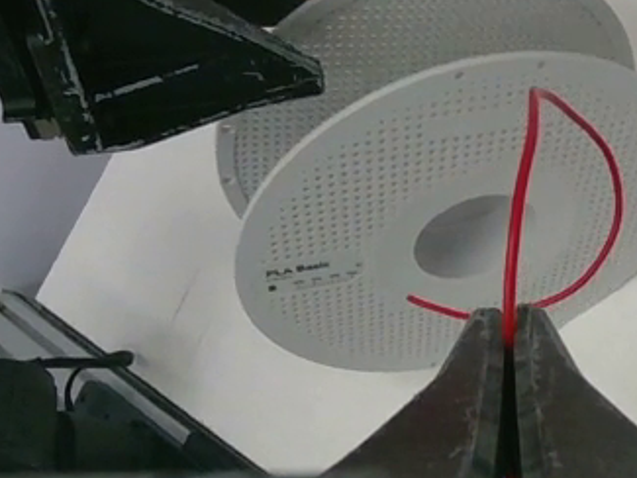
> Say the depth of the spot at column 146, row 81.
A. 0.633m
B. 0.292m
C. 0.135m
B. 0.292m
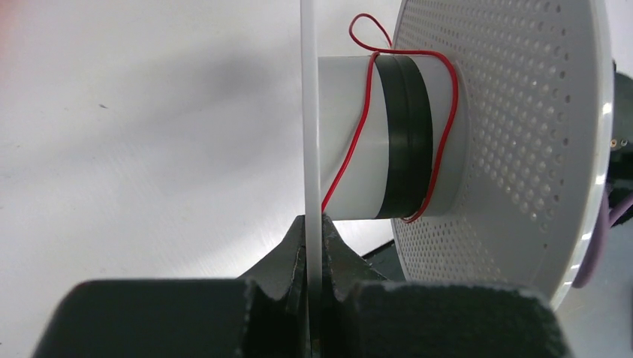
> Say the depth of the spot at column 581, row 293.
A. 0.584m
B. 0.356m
A. 0.584m
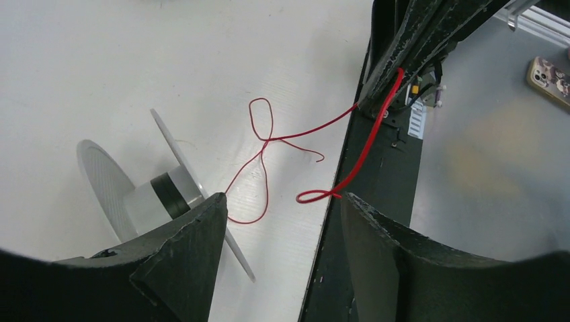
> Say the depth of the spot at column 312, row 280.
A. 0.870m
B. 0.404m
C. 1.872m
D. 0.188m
B. 0.404m
